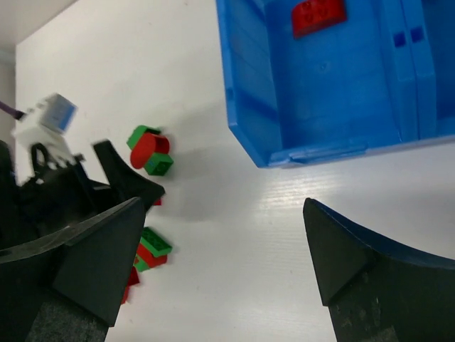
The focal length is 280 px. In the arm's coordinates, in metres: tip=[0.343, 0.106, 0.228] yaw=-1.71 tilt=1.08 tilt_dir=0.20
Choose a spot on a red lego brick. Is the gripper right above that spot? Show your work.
Red lego brick: pixel (311, 16)
Going straight down, the gripper lands at: (322, 203)
Offset right in the picture ≈ 0.003 m
Offset up in the picture ≈ 0.214 m
Picture right, in the arm's axes = (cos(yaw), sin(yaw)) = (cos(-1.71), sin(-1.71)) = (-0.139, -0.990)
Picture up, in the arm's axes = (-sin(yaw), cos(yaw)) = (0.990, -0.139)
Move = offset right × picture right + offset up × picture up = 0.003 × (-0.139, -0.990) + 0.214 × (0.990, -0.139) = (0.211, -0.033) m
New position = tip + move = (0.343, 0.106) + (0.211, -0.033) = (0.554, 0.073) m
Length of the move = √(0.211² + (-0.033)²) = 0.214 m
Lined up (within 0.02 m)? 0.214 ≥ 0.02, so no
